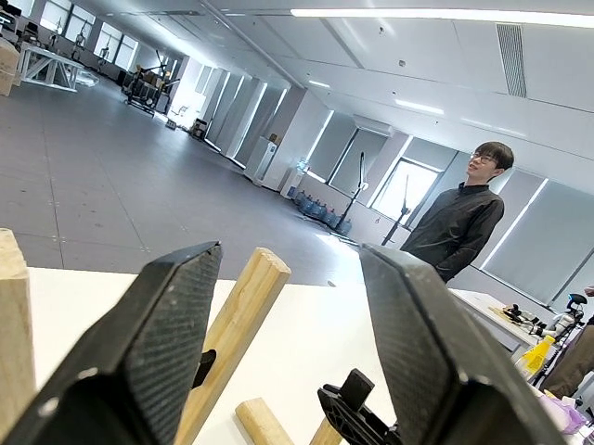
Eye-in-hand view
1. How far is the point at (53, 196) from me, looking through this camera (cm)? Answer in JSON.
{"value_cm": 194.0}
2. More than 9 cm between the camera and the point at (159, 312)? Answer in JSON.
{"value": false}
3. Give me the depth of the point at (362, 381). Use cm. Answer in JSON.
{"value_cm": 25.6}
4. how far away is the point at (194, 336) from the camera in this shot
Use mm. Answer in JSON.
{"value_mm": 79}
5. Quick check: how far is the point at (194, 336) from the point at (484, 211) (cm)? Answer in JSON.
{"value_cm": 175.8}
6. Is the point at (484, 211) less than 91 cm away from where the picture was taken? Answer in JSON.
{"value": false}
